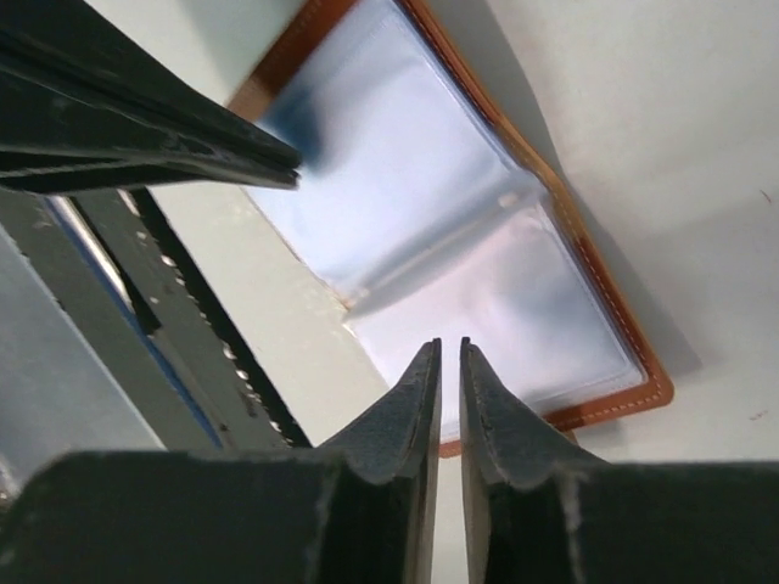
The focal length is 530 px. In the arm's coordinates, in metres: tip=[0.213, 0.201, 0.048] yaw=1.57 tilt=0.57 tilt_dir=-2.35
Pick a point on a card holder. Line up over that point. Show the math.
Card holder: at (430, 222)
Spot straight below the gripper: (481, 310)
Offset right in the picture: about -0.019 m
Offset up in the picture: about 0.027 m
Picture right, in the arm's axes = (cos(yaw), sin(yaw)) = (cos(1.57), sin(1.57)) = (0.001, 1.000)
Picture up, in the arm's axes = (-sin(yaw), cos(yaw)) = (-1.000, 0.001)
Move = offset right * picture right + offset up * picture up = -0.019 * (0.001, 1.000) + 0.027 * (-1.000, 0.001) = (-0.027, -0.019) m
Target = tip + move = (0.213, 0.201) + (-0.027, -0.019) = (0.186, 0.182) m
Distance to move = sqrt((-0.027)^2 + (-0.019)^2) = 0.033 m
Lined up to begin with (within 0.02 m)? 0.033 >= 0.02, so no
